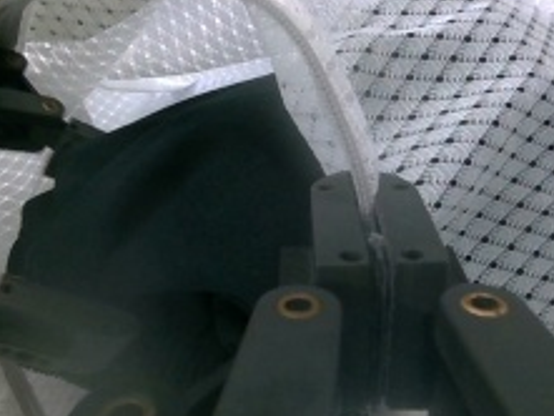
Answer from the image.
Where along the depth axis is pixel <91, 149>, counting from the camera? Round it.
Around 19 cm.
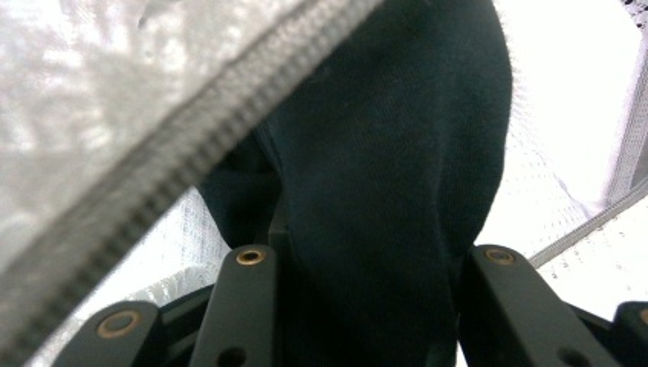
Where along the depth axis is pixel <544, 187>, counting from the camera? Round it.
Around 20 cm.
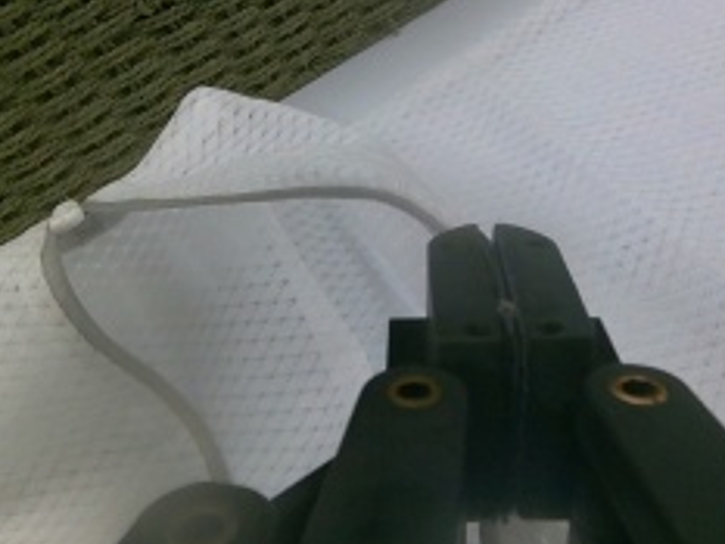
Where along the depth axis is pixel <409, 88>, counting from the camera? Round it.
Around 33 cm.
